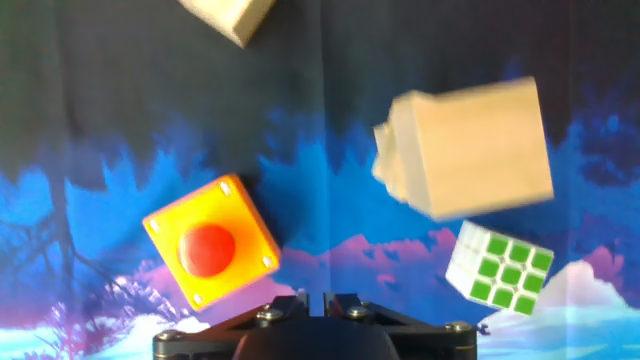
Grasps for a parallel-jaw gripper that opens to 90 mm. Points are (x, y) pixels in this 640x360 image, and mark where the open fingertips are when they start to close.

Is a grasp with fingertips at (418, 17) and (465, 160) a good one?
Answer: No

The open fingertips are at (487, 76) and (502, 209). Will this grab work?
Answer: Yes

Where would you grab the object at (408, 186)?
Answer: [[472, 73], [483, 220]]

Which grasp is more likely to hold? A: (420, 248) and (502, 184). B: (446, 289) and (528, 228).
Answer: B

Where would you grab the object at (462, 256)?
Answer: [[486, 309], [506, 221]]

